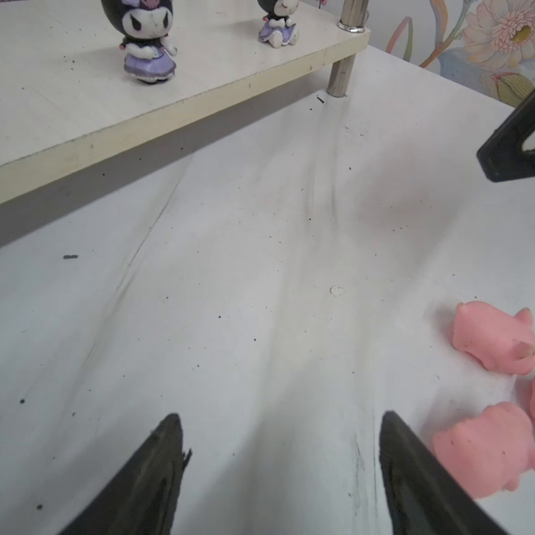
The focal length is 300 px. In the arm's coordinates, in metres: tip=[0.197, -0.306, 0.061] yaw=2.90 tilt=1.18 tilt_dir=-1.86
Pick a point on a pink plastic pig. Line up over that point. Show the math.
Pink plastic pig: pixel (487, 448)
Going straight down, the gripper lands at: (263, 464)
Offset right in the image ≈ 0.091 m
Offset up in the image ≈ 0.002 m
Image right, in the arm's axes = (cos(yaw), sin(yaw)) = (cos(2.90), sin(2.90)) = (-0.971, 0.239)
Image up, in the arm's axes = (-sin(yaw), cos(yaw)) = (-0.239, -0.971)
Move = offset right * image right + offset up * image up = 0.091 * (-0.971, 0.239) + 0.002 * (-0.239, -0.971) = (-0.089, 0.020) m
New position = tip + move = (0.197, -0.306) + (-0.089, 0.020) = (0.108, -0.286) m
Distance to move = sqrt((-0.089)^2 + 0.020^2) = 0.091 m
Lined up already (within 0.02 m)? 0.091 >= 0.02, so no
